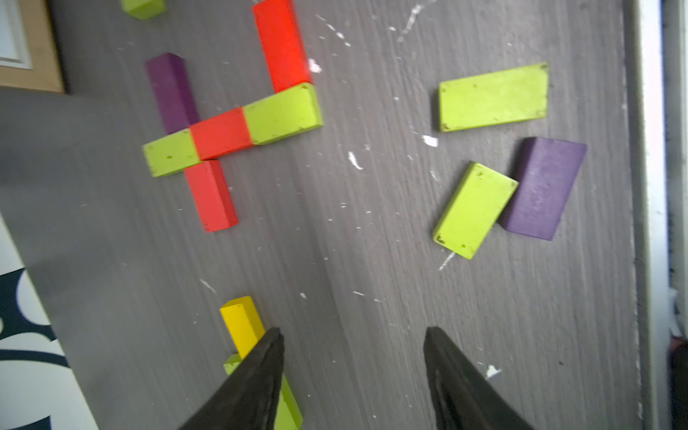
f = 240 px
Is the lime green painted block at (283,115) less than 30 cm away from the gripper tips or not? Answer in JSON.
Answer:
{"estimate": true}
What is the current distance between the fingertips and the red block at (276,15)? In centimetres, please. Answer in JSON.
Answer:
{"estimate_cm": 20.6}
